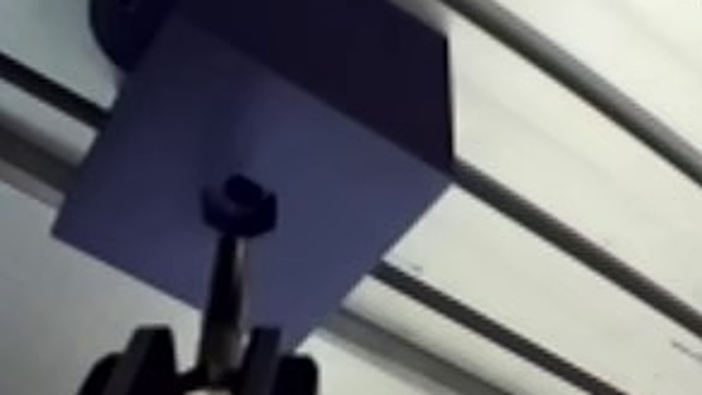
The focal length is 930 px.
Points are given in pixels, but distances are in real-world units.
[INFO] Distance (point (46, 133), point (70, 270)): 2 in
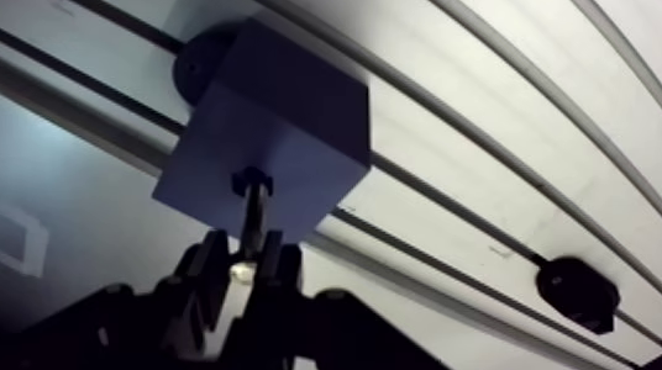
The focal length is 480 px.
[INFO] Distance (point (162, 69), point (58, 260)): 8 in
